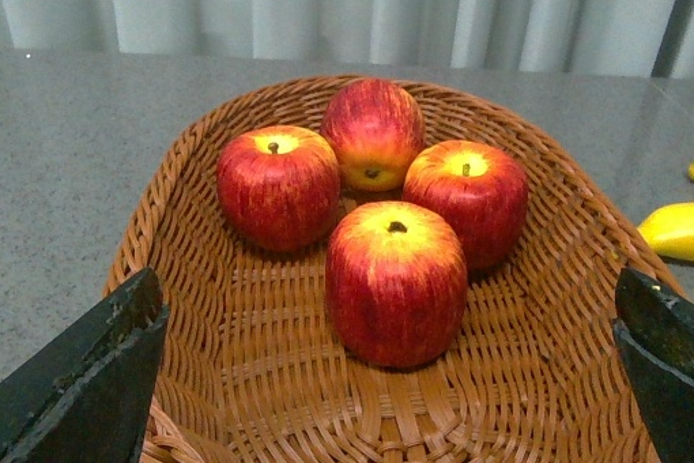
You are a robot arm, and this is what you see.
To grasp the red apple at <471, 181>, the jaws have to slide right.
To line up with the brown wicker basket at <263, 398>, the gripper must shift left.
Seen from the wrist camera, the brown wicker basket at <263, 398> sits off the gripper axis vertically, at 14 cm down.
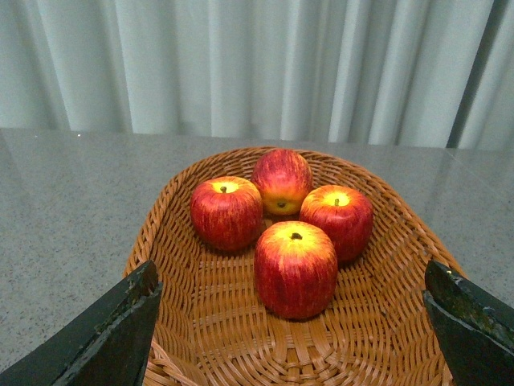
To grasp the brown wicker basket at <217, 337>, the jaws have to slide left.
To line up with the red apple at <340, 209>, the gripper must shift right.
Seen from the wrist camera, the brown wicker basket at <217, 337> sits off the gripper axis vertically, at 14 cm down.
